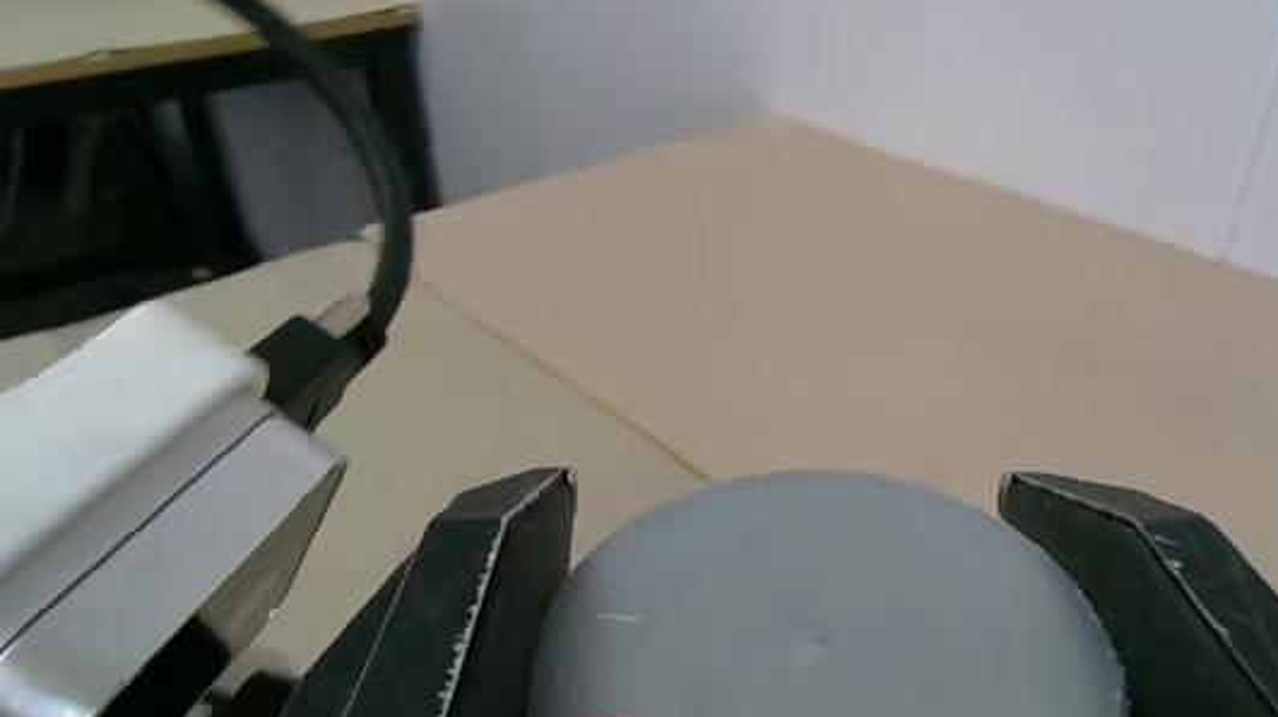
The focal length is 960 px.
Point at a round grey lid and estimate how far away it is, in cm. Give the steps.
Position in the image: (824, 706)
Edge pixels: (530, 703), (1122, 703)
Span in pixels = 1122 - 530 = 592 px
True span ~ 4.5 cm
Distance = focal length * true span / span in pixels = 960 * 4.5 / 592 = 7.3 cm
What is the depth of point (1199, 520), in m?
0.075
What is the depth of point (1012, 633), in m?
0.076
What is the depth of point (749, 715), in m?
0.070
